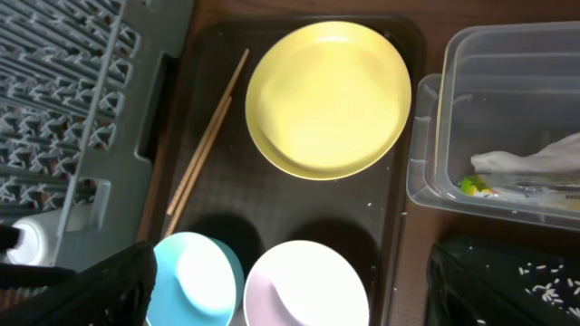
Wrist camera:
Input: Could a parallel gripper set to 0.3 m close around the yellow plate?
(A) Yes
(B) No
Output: (A) Yes
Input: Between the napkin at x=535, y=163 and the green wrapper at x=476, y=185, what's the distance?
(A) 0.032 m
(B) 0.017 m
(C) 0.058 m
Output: (C) 0.058 m
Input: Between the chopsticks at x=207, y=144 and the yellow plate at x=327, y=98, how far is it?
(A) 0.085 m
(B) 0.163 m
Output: (B) 0.163 m
